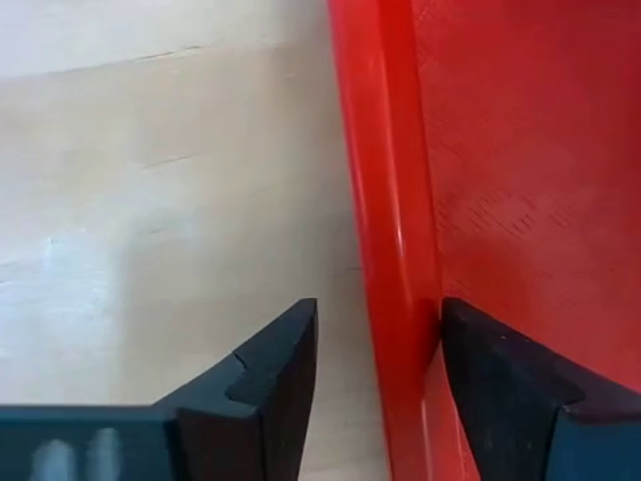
The surface at column 494, row 384 is at a depth of 8 cm.
The surface at column 329, row 66 is at a depth of 11 cm.
The surface at column 620, row 206 is at a depth of 11 cm.
The surface at column 401, row 404 is at a depth of 10 cm.
The surface at column 219, row 273 is at a depth of 11 cm.
The surface at column 596, row 314 is at a depth of 11 cm.
In this image, the depth of the surface at column 597, row 98 is roughly 11 cm.
The straight-line distance between the surface at column 620, row 206 and the surface at column 219, row 273 is 11 cm.
